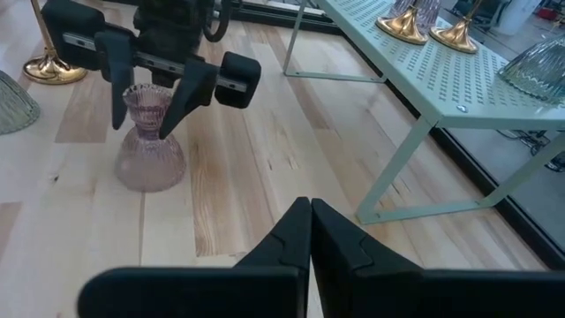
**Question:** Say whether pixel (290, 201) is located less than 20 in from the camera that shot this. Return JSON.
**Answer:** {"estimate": true}

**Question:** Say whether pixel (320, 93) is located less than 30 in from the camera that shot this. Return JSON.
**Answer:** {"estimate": true}

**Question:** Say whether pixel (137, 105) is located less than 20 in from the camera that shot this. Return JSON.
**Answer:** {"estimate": true}

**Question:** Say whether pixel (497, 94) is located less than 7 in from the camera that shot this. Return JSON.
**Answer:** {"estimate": false}

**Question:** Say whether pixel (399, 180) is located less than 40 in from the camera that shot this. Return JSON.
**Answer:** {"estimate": true}

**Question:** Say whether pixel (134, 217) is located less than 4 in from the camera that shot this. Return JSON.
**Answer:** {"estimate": false}

